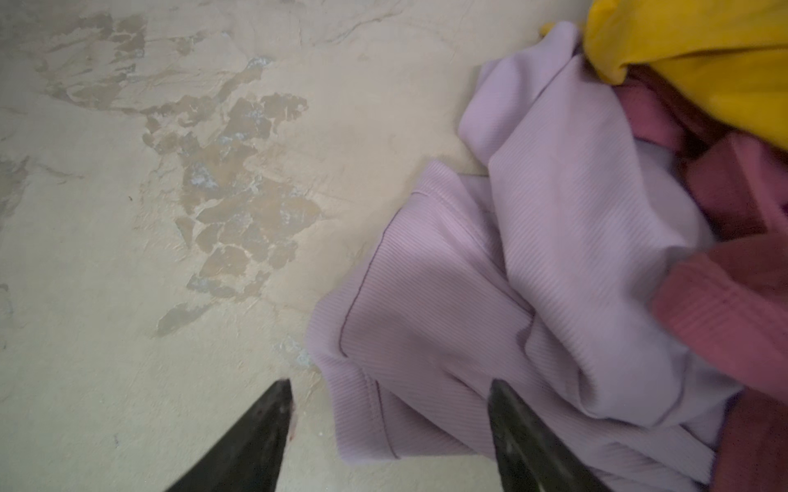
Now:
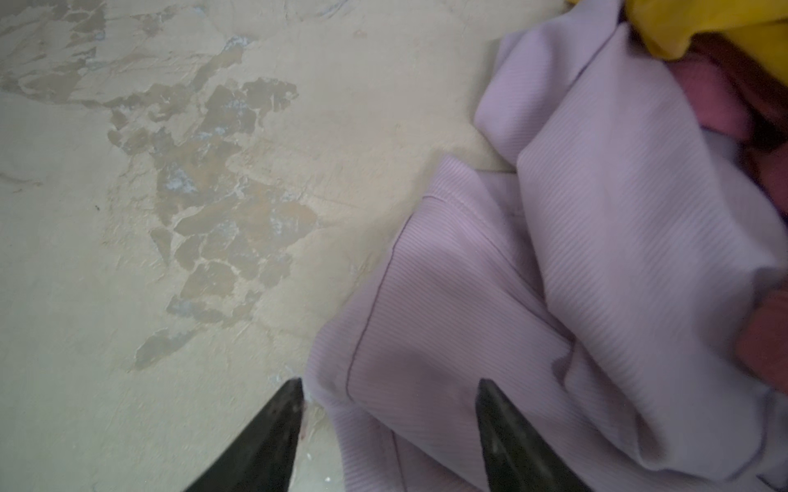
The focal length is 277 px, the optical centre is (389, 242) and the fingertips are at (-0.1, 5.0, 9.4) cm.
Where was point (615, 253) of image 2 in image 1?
[561, 236]
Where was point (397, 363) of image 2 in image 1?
[382, 326]
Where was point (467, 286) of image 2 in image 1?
[444, 265]
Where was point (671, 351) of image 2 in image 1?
[605, 315]
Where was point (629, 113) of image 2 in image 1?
[579, 126]
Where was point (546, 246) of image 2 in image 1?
[507, 231]
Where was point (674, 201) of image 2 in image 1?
[609, 196]
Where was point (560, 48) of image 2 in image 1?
[526, 73]
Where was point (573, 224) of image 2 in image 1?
[527, 211]
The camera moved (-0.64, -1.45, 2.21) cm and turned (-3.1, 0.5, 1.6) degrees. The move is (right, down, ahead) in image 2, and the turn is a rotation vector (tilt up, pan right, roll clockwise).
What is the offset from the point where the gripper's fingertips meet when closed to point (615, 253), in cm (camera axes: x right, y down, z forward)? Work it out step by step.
Match in image 1: (561, 236)
Lens distortion: small
With the camera's turn undone = (561, 236) rotated by (3.1, -0.5, -1.6) degrees = (558, 216)
Shift in x = 558 - 615 = -57 px
Pixels from centre = 558 - 389 = 169 px
Depth = (focal length · move right - pixels from centre · move ahead) / shift = (277 · (-0.64) - 169 · 2.21) / (-57) = (-177.28 - 373.49) / (-57) = -550.77 / (-57) = 9.7 cm
Right of the camera = (x - centre x) · depth / focal length = (615 - 389) · 9.7 / 277 = 7.9 cm
Down from the camera = (y - centre y) · depth / focal length = (253 - 242) · 9.7 / 277 = 0.4 cm
Offset = (right, down, depth) - fingertips = (7.9, 0.4, 9.7) - (-0.1, 5.0, 9.4) = (8.0, -4.6, 0.3) cm
If I closed now, would that point be between the fingertips? no
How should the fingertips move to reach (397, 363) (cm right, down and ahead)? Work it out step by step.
Match in image 1: (382, 326)
Lens distortion: small
With the camera's turn undone = (382, 326) rotated by (3.1, -0.5, -1.6) degrees = (382, 310)
Shift in y = 310 - 363 = -53 px
Pixels from centre = 310 - 242 = 68 px
Depth = (focal length · move down - pixels from centre · move ahead) / shift = (277 · (-1.45) - 68 · 2.21) / (-53) = (-401.65 - 150.28) / (-53) = -551.93 / (-53) = 10.4 cm
Right of the camera ≈ 0.3 cm
Down from the camera ≈ 4.3 cm
Offset = (right, down, depth) - fingertips = (0.3, 4.3, 10.4) - (-0.1, 5.0, 9.4) = (0.4, -0.7, 1.0) cm
If I closed now, would that point be between the fingertips? maybe
